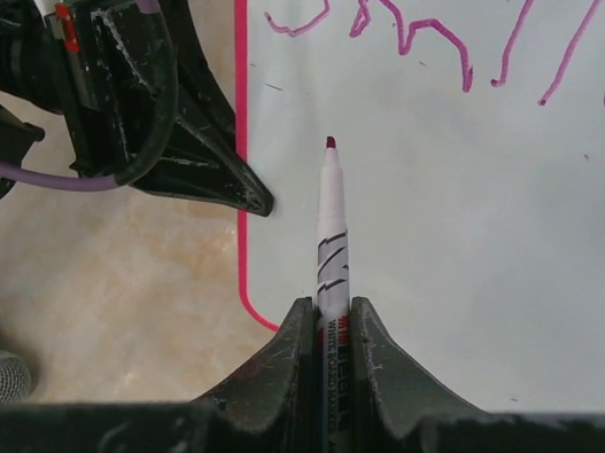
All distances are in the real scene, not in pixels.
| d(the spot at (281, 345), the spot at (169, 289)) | 0.315 m |
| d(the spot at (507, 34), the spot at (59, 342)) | 0.394 m |
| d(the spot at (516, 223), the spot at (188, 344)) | 0.265 m |
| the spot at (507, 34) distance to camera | 0.177 m |
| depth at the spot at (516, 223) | 0.218 m |
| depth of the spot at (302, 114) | 0.236 m |
